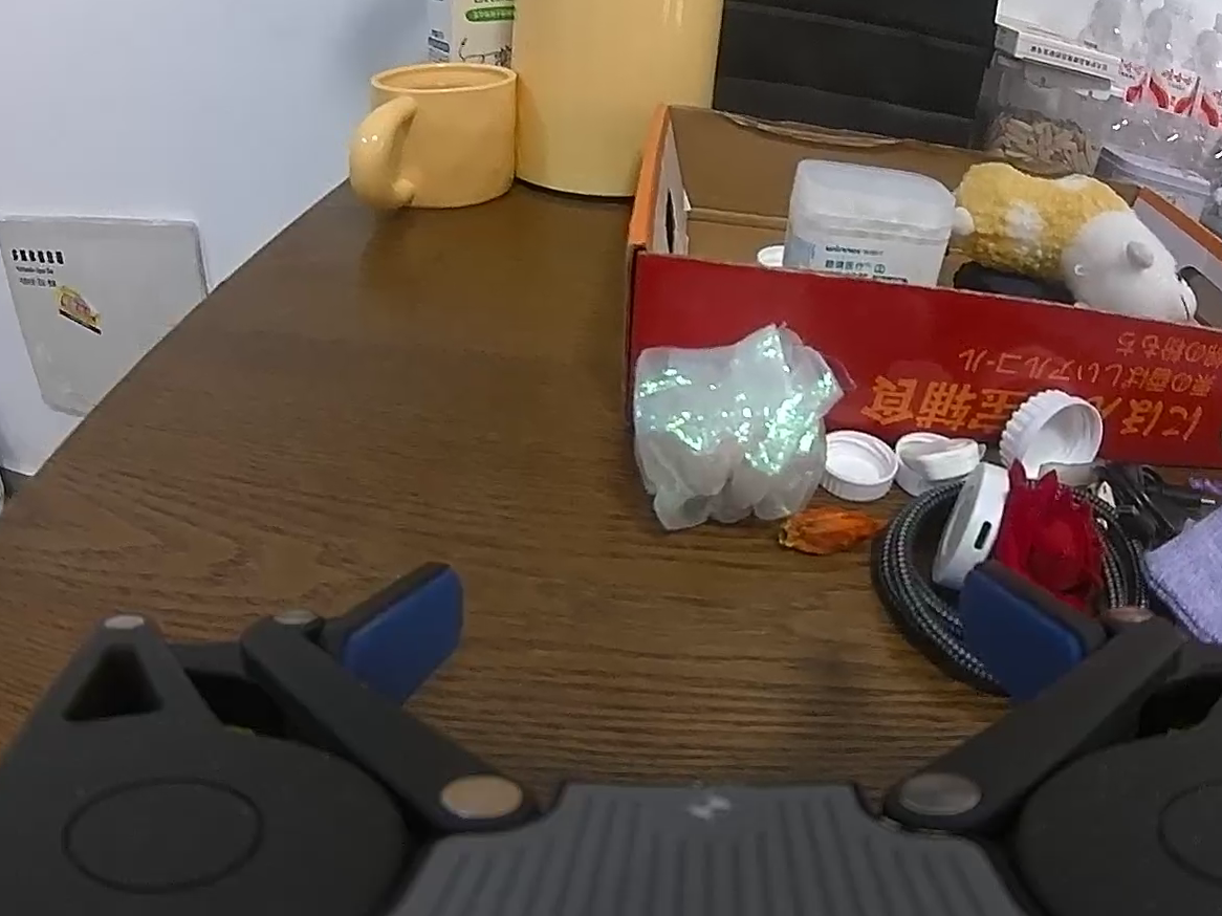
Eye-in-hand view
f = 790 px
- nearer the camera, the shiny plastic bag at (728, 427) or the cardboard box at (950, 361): the shiny plastic bag
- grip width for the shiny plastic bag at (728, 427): 55 mm
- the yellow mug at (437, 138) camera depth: 435 mm
